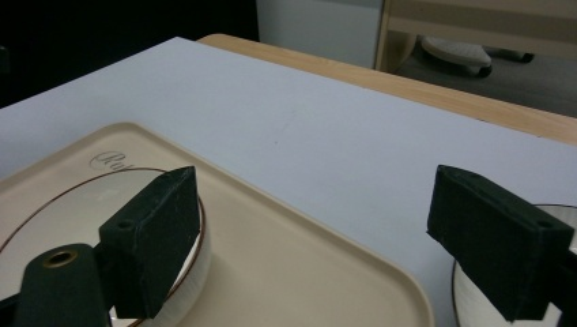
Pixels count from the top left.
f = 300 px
Operator: Are the camera and point column 474, row 151 separated by more than 30 in?
Robot: no
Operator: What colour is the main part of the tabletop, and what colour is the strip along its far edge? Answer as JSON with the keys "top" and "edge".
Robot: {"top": "white", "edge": "light wood brown"}
Operator: Tell me the distance between the camera and the spot at column 470, row 300. Answer in inches. Digits only.
Robot: 6.6
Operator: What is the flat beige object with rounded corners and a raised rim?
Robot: It is a tray.
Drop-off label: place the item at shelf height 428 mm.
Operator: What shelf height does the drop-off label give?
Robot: The label gives a shelf height of 428 mm.
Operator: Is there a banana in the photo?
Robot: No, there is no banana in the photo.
Operator: Out of point column 60, row 132 and the bowl at column 82, row 218, which is closer in?
Robot: bowl at column 82, row 218
Operator: What's the depth of point column 410, row 55 in this frame? Answer in inches. Digits only.
Robot: 70.3
